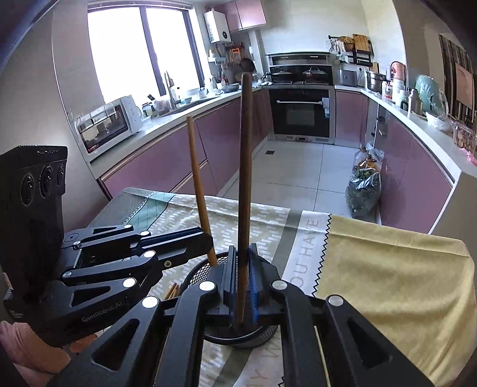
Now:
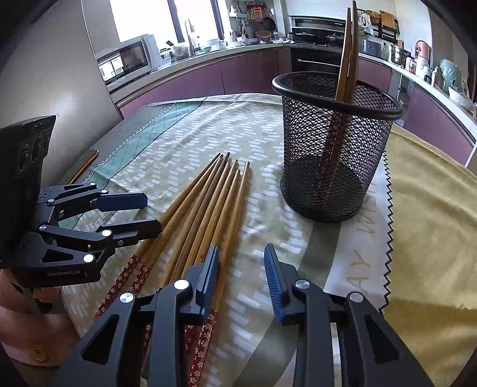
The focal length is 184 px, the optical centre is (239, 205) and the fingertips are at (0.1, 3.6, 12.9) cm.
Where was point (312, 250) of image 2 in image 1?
[228, 366]
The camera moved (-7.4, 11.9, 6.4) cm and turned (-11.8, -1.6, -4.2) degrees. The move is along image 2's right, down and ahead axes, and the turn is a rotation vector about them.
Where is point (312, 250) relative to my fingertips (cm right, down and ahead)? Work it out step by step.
Match in image 1: (228, 366)
Lens distortion: too large to triangulate
Depth ≈ 12.3 cm
Right of the camera ≈ 5.3 cm
Down from the camera ≈ 3.2 cm
From the fingertips = (right, down, depth) - fingertips = (5.3, 3.2, 12.3) - (0.1, 3.6, 12.9) = (5.2, -0.4, -0.6) cm
Would closing now pinch that exact spot? no
